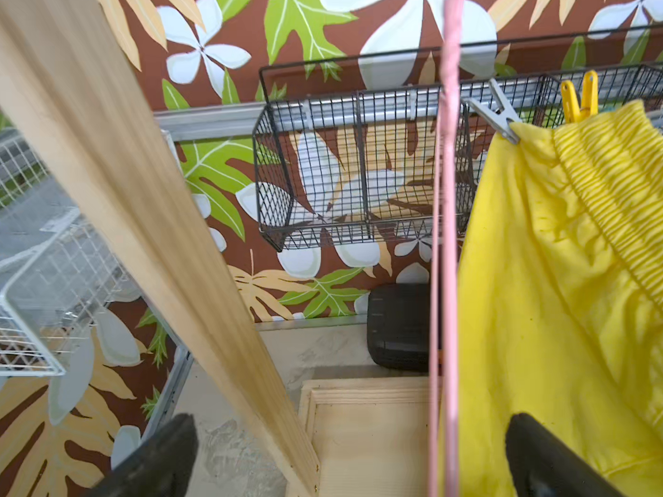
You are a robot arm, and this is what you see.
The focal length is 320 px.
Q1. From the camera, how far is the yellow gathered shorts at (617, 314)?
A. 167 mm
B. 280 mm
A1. A.

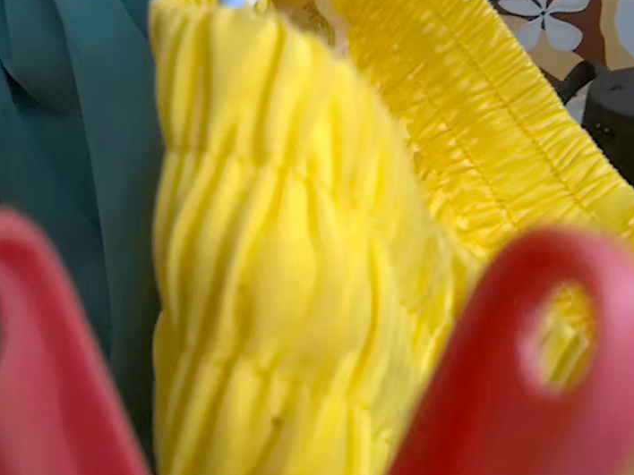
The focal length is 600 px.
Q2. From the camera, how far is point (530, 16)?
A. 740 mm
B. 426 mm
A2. A.

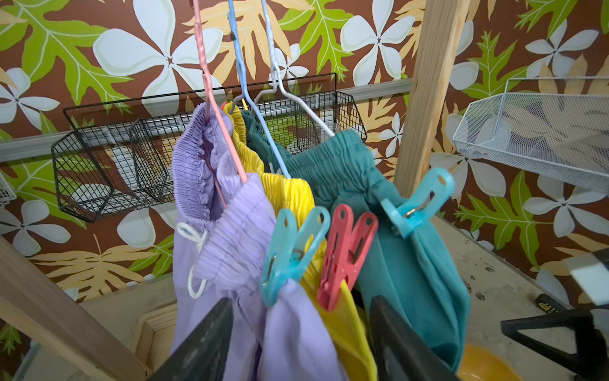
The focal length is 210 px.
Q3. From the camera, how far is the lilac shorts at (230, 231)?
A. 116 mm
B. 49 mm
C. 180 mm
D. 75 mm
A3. A.

